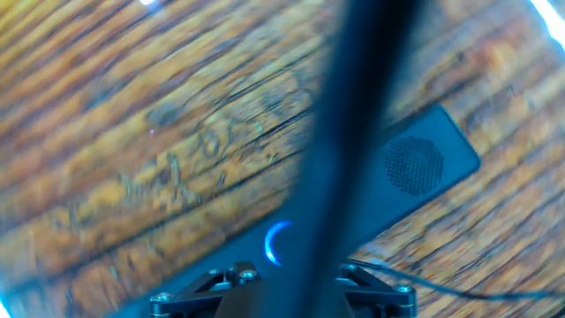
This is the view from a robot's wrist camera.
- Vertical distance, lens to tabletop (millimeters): 364
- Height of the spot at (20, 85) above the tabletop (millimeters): 0
